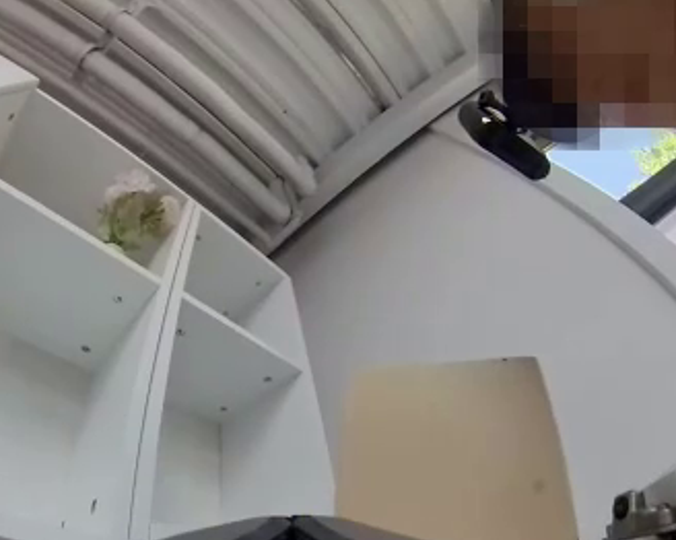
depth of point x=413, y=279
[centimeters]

I'd estimate 103.1cm.

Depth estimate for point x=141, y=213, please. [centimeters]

Around 49.1cm.

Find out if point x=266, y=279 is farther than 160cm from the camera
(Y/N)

N

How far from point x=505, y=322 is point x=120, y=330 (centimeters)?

Somewhere around 82.8cm.

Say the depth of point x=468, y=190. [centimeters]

I'd estimate 114.7cm.

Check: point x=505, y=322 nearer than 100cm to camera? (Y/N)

Y

